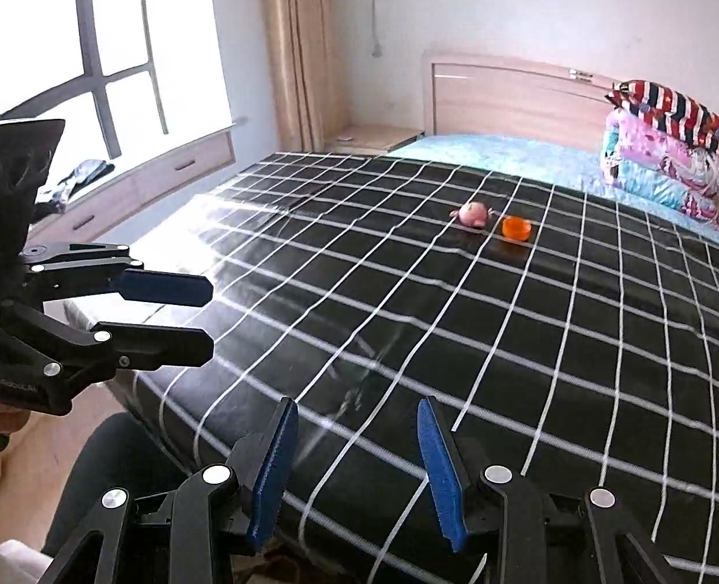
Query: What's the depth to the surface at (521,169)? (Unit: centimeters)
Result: 129.5 cm
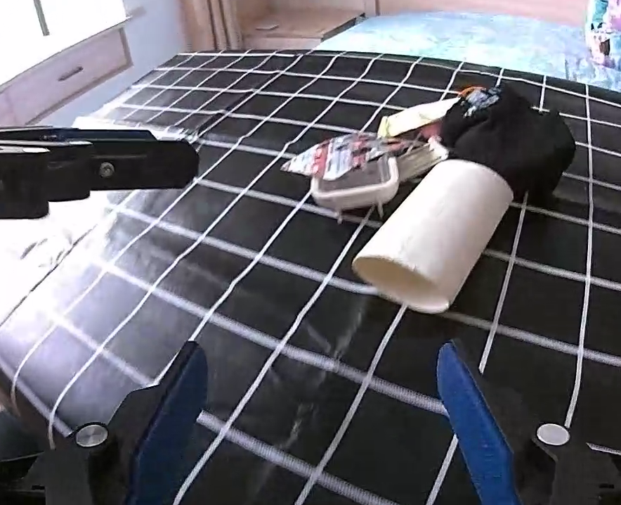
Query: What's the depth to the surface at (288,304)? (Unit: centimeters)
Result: 23.5 cm
